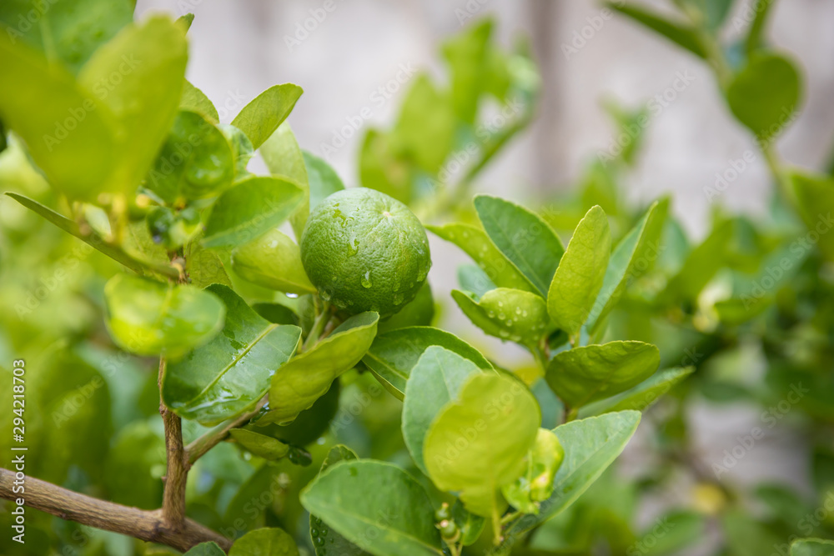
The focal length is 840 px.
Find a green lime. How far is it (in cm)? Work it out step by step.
Location: (364, 251)
Endpoints: (311, 212), (418, 289)
Size in pixels = √((418 − 311)² + (289 − 212)²) = 132 px
True size ≈ 4.2 cm
Distance from the camera = focal length × true size / size in pixels = 840 × 4.2 / 132 = 26.7 cm
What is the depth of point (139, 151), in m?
0.226
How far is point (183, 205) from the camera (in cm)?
24.8
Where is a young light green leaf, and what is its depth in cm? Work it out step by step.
Location: (138, 92)
Endpoints: (127, 192), (150, 17)
Size in pixels = √((150 − 127)² + (192 − 17)²) = 177 px
True size ≈ 4.7 cm
Distance from the camera = focal length × true size / size in pixels = 840 × 4.7 / 177 = 22.3 cm
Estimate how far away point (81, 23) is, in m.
0.251
